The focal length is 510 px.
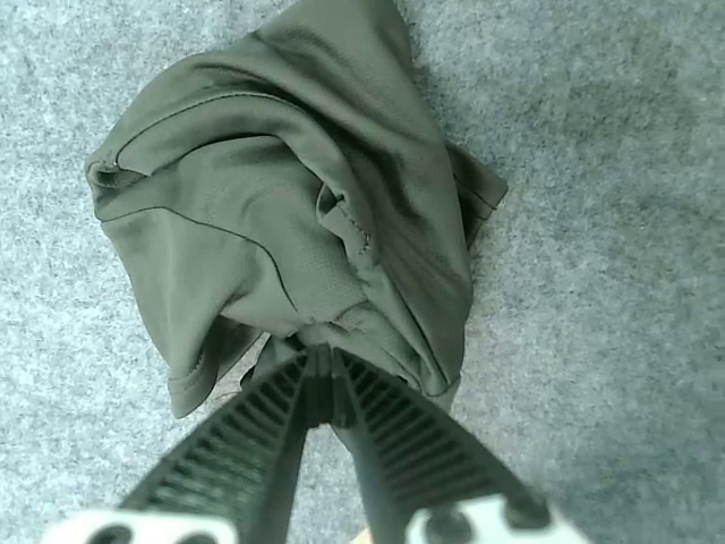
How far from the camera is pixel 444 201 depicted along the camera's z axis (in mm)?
191

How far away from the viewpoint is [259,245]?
192mm

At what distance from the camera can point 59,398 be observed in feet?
0.86

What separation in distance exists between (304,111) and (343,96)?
16mm

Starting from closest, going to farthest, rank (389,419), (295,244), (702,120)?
(389,419), (295,244), (702,120)

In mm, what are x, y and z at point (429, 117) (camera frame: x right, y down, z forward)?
(26, -58, 190)

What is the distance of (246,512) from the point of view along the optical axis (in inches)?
3.01

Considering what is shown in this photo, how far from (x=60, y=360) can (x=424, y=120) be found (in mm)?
214

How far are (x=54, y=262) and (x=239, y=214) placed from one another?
120 mm

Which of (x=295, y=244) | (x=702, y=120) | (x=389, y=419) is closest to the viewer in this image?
(x=389, y=419)

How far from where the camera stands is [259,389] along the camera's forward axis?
0.11m

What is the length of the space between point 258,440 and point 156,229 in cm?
15.0

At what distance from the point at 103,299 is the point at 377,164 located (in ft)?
0.51

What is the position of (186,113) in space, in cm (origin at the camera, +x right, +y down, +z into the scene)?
(-6.6, -6.0, 19.4)

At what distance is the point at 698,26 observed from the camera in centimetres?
20.6

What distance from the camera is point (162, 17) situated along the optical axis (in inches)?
8.72

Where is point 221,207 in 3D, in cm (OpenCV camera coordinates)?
(-5.3, -2.5, 19.3)

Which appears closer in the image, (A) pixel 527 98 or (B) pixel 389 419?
(B) pixel 389 419

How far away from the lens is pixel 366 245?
16.7 cm

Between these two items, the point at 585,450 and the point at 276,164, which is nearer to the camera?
the point at 276,164

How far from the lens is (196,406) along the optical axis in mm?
216

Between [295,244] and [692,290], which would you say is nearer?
[295,244]

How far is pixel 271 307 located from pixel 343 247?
36 millimetres
